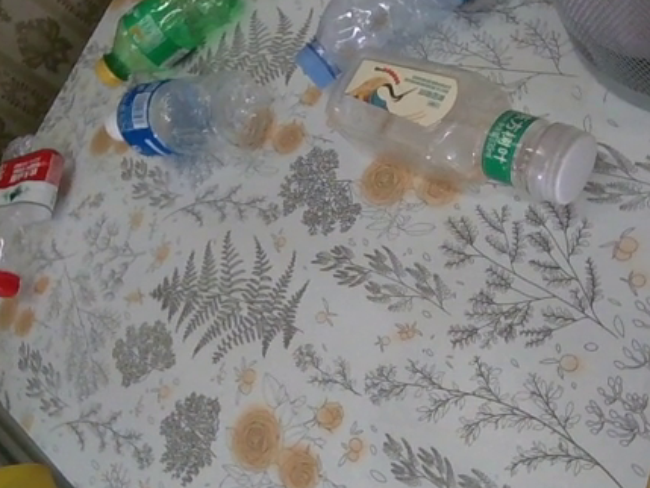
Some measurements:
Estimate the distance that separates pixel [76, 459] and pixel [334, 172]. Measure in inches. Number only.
12.1
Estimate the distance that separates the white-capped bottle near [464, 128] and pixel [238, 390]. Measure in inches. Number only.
9.0
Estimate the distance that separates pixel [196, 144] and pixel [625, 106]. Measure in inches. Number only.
13.5
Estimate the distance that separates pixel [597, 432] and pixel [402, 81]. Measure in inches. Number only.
8.7
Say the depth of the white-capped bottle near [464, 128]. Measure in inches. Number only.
12.7
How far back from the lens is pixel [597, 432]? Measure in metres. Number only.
0.279
